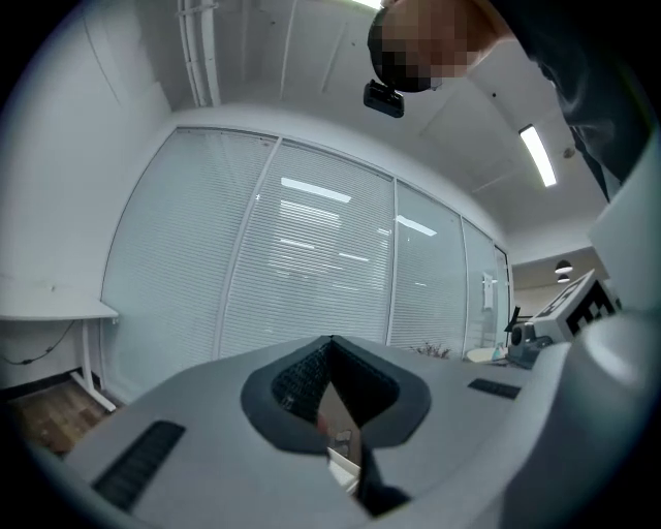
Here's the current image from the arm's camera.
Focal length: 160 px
When the spot at pixel (x=386, y=213) and the spot at pixel (x=239, y=322) are compared by distance to the camera, the closer is the spot at pixel (x=239, y=322).
The estimated distance from the spot at pixel (x=386, y=213) to the spot at pixel (x=408, y=249) is 35 centimetres.
The spot at pixel (x=229, y=345) has a depth from the camera of 75 centimetres.
